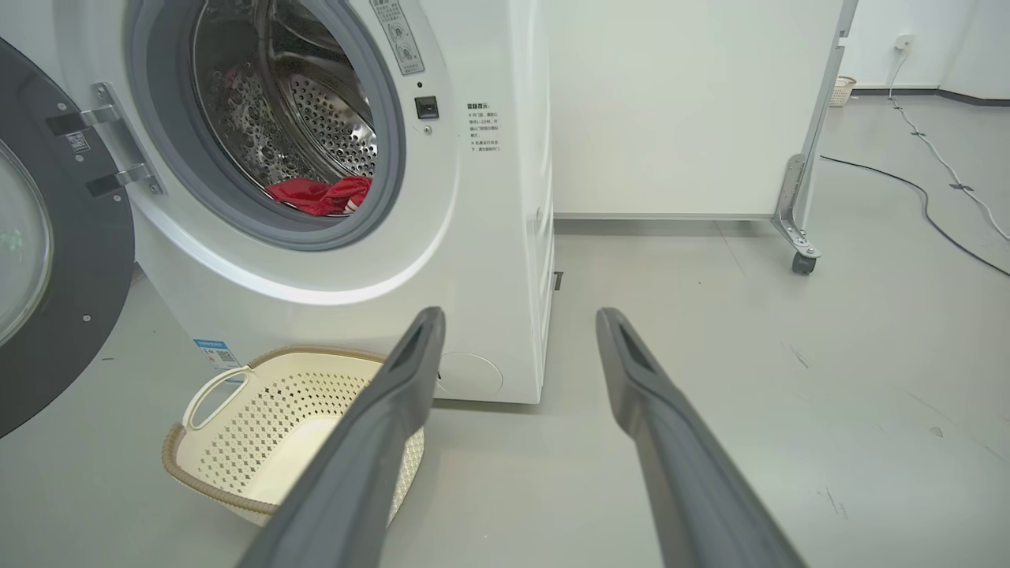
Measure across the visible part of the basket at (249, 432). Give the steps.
Actual size ~ 21.9 cm
Edges: (204, 495), (312, 347)
Apparent size = sqrt((312 - 204)**2 + (495 - 347)**2) = 183 px
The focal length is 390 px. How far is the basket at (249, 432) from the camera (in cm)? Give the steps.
Depth = focal length * actual size / apparent size = 390 * 21.9 / 183 = 46.7 cm
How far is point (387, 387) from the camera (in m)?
0.07
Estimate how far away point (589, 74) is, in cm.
80.5
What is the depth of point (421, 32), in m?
0.33
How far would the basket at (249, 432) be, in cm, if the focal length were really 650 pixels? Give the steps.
Depth = focal length * actual size / apparent size = 650 * 21.9 / 183 = 77.8 cm
